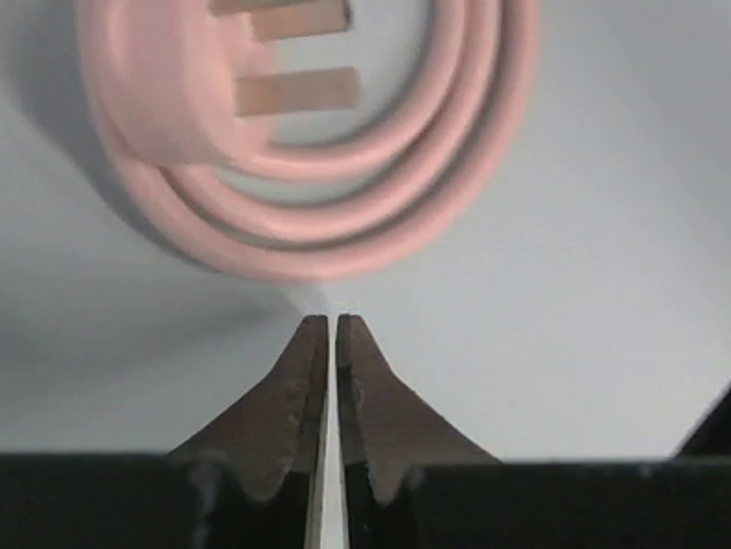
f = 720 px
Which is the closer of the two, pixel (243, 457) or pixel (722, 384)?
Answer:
pixel (243, 457)
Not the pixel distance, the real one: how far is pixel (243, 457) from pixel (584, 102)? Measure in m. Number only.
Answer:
0.152
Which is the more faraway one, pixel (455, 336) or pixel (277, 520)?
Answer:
pixel (455, 336)
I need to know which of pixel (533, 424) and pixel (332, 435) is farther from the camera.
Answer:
pixel (533, 424)
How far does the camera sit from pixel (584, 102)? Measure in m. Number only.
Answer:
0.195
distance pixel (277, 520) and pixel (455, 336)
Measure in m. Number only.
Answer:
0.146
